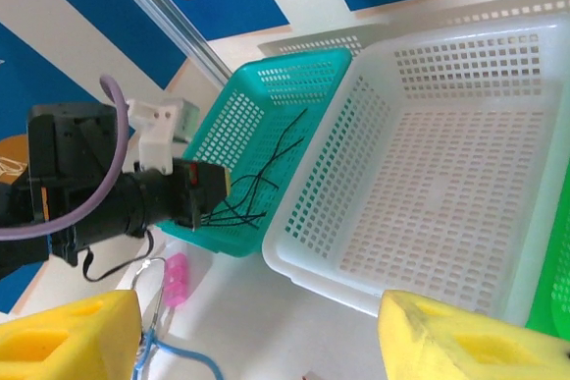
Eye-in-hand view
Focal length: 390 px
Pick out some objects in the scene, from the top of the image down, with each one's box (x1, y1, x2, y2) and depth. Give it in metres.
1. white plastic basket: [263, 16, 570, 324], 0.489 m
2. teal plastic basket: [161, 49, 351, 256], 0.760 m
3. green plastic basket: [527, 167, 570, 340], 0.274 m
4. pink plastic object: [164, 252, 188, 307], 0.632 m

